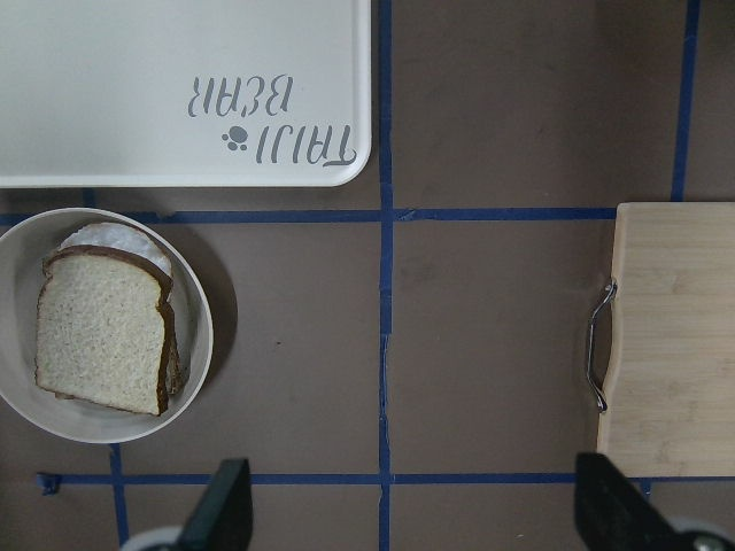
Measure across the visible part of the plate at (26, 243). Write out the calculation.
Physical span ≈ 19.7 cm
Edge pixels: (106, 211), (106, 442)
Span in pixels = 442 − 211 = 231 px
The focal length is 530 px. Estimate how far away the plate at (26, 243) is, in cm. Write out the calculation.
Depth = focal length × physical span / span in pixels = 530 × 19.7 / 231 = 45.2 cm
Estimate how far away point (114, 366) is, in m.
0.426
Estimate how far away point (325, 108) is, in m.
0.422
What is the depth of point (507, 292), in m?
0.451
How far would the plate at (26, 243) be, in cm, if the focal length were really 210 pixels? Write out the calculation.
Depth = focal length × physical span / span in pixels = 210 × 19.7 / 231 = 17.9 cm
